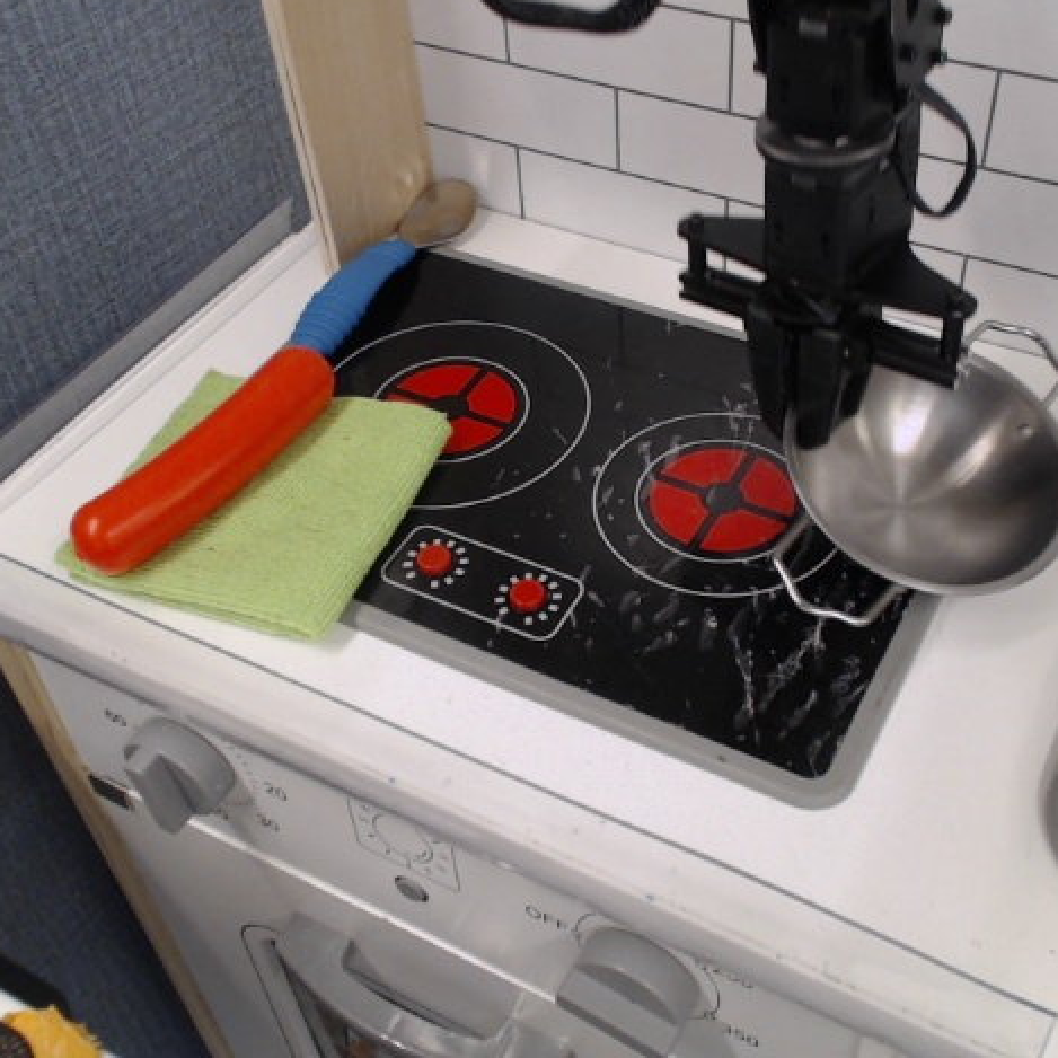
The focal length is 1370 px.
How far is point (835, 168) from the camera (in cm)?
38.4
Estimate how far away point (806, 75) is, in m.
0.38
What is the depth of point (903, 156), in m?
0.42
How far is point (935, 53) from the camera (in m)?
0.39
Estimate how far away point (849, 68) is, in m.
0.37
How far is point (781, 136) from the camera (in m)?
0.39
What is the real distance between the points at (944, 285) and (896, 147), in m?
0.04
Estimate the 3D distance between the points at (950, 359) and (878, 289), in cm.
3.1
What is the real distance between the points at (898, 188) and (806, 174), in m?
0.04
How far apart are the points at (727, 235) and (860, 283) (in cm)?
4.9
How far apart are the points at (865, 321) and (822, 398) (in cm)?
3.0
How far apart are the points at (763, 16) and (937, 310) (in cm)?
9.7
